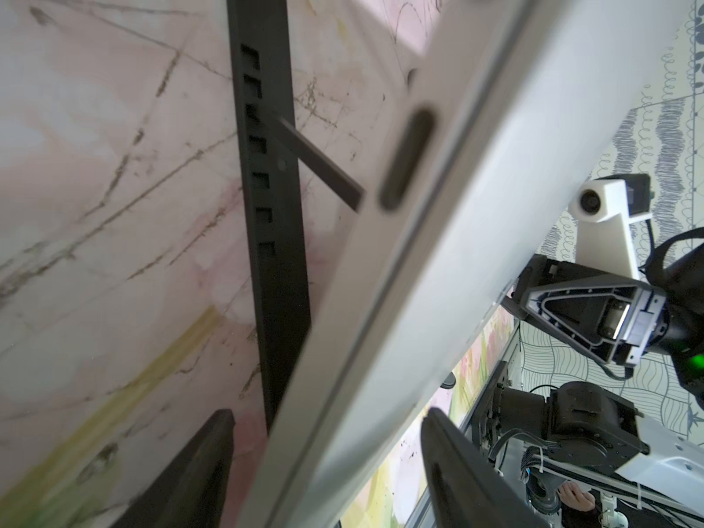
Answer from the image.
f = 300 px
### Give the depth of the dark stand at pixel (x=273, y=218) relative to the camera. In inches, please.
Approximately 5.1 inches.

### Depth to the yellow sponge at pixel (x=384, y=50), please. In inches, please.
I don't see any yellow sponge in this image.

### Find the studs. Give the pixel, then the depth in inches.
I can't find the studs in this picture.

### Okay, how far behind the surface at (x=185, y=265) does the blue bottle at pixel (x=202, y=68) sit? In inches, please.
No blue bottle in view, so I can't say.

### What's the difference between how far the surface at (x=346, y=22) is and how far the surface at (x=452, y=449) is from the camera? In inches, please.
Approximately 3.6 inches.

